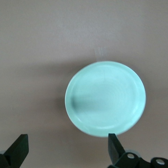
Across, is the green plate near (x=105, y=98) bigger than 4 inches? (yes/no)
yes
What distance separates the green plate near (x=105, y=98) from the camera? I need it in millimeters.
Around 322 millimeters.
